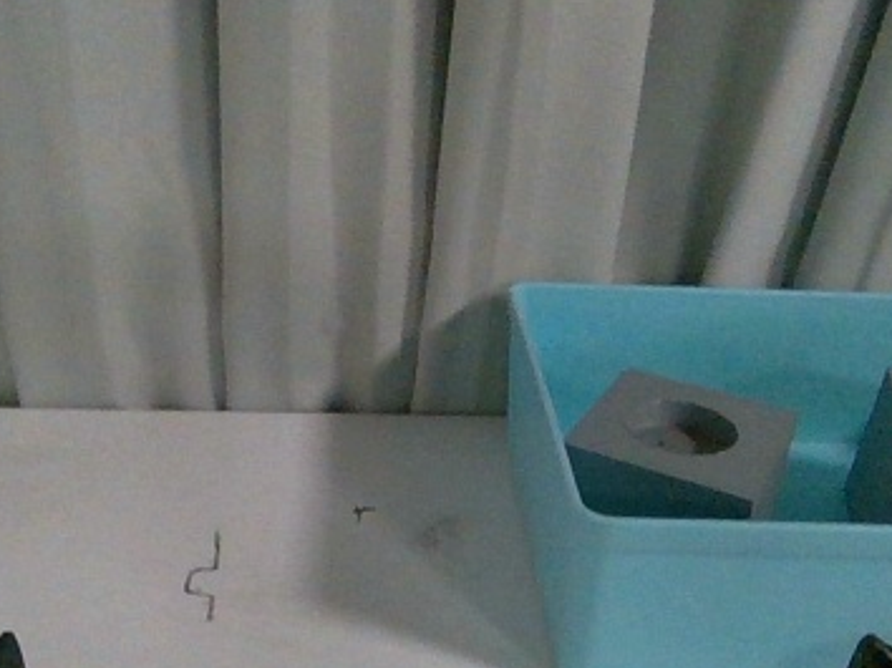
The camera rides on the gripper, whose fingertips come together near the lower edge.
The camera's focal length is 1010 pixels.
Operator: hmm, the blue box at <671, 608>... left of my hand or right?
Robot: Looks like right.
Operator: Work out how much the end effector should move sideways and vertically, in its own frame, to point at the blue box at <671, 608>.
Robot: The gripper should go 13.5 cm to the right and 19.9 cm down.
